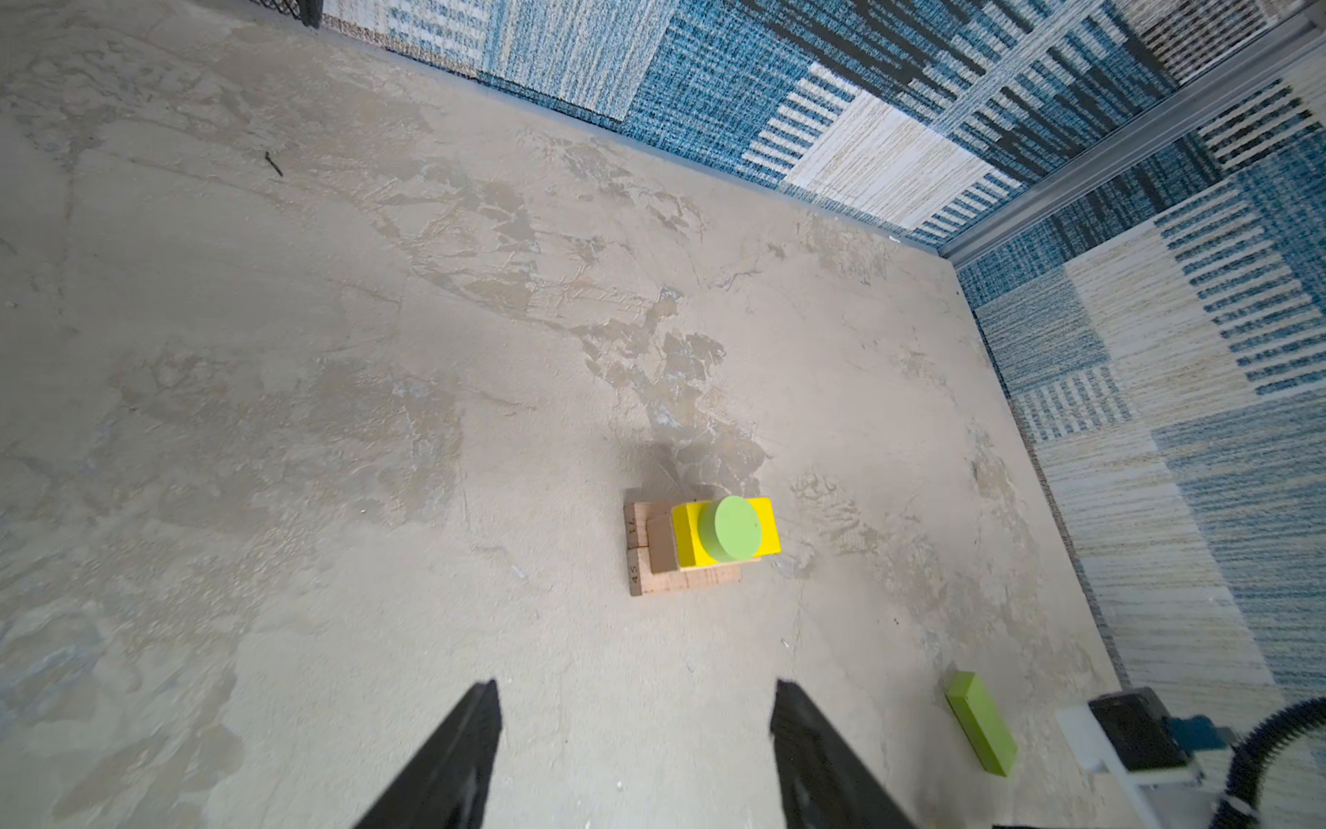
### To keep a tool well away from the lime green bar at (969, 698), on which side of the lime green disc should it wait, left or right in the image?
left

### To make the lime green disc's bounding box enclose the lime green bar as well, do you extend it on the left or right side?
right

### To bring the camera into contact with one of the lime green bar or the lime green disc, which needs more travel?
the lime green bar

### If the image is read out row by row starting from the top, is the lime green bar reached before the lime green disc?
no

